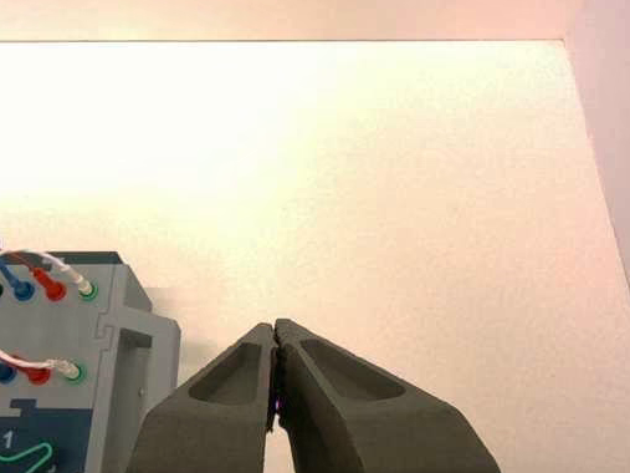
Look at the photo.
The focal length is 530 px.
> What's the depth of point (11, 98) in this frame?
Approximately 532 millimetres
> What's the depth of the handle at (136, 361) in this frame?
Approximately 344 millimetres
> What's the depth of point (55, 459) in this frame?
Approximately 277 millimetres
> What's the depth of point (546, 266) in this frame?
Approximately 465 millimetres
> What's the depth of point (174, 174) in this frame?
Approximately 493 millimetres
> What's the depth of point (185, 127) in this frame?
Approximately 522 millimetres
